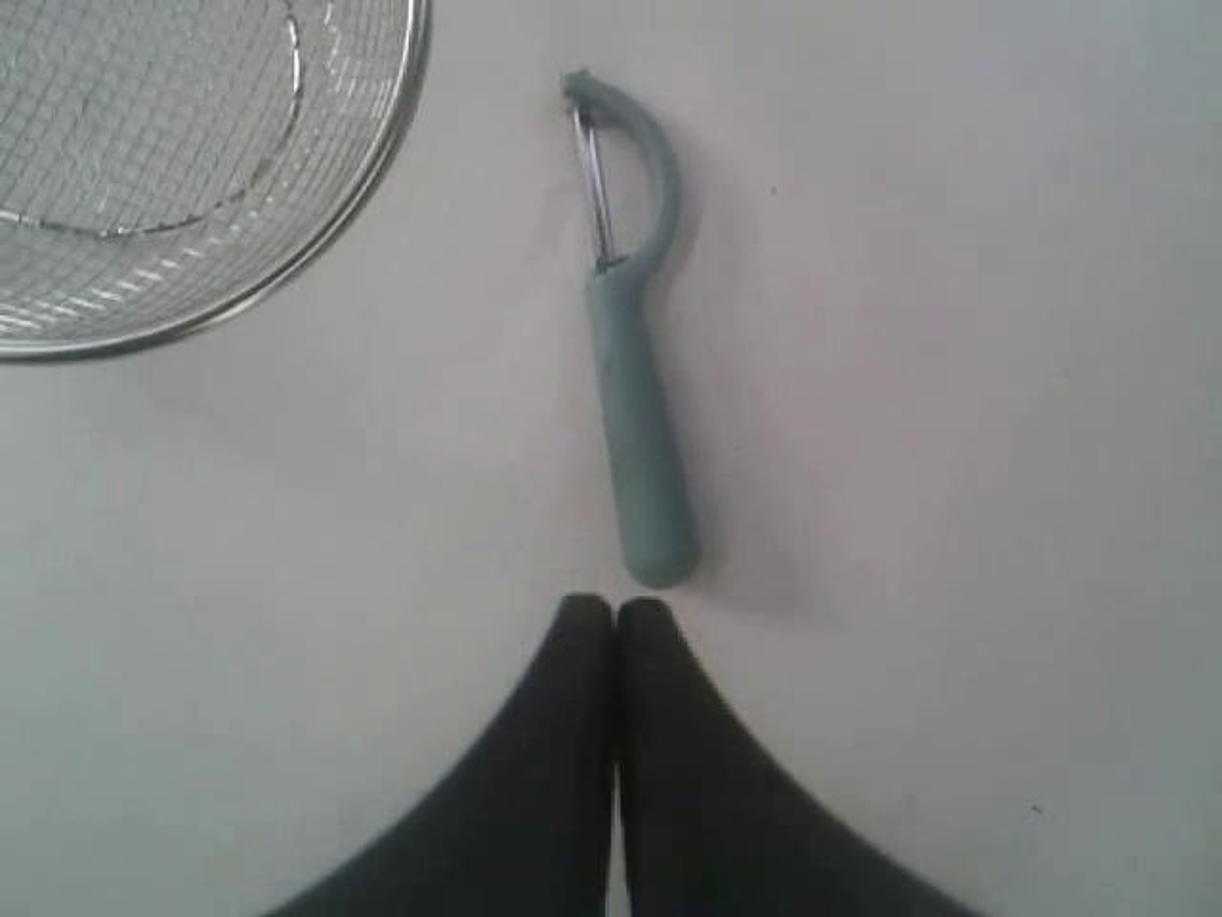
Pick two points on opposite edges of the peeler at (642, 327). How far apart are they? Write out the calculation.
Physical size ≈ 15.5 cm
Opposite edges: (617, 90), (670, 586)
Apparent size = √((670 − 617)² + (586 − 90)²) = 499 px
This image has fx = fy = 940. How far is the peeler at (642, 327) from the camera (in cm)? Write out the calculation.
Depth = focal length × physical size / apparent size = 940 × 15.5 / 499 = 29.2 cm
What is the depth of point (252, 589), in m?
0.292
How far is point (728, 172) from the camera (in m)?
0.300
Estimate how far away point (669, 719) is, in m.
0.086
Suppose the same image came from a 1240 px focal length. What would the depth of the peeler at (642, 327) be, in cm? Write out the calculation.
Depth = focal length × physical size / apparent size = 1240 × 15.5 / 499 = 38.5 cm
